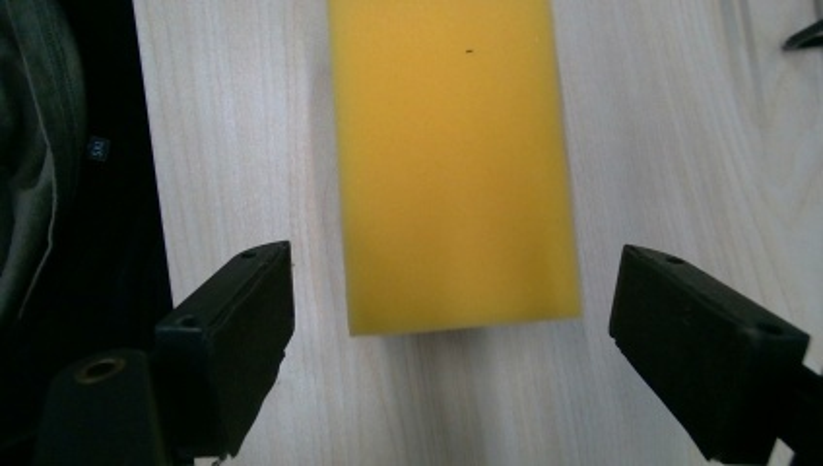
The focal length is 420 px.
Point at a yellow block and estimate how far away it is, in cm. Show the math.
Pixel: (459, 232)
Opposite edges: (341, 168), (563, 153)
Apparent size = √((563 − 341)² + (168 − 153)²) = 223 px
True size ≈ 6.9 cm
Depth = focal length × true size ÷ apparent size = 420 × 6.9 ÷ 223 = 13.0 cm
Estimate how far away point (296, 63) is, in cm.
16.4
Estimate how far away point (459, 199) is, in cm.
12.7
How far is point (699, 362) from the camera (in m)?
0.070
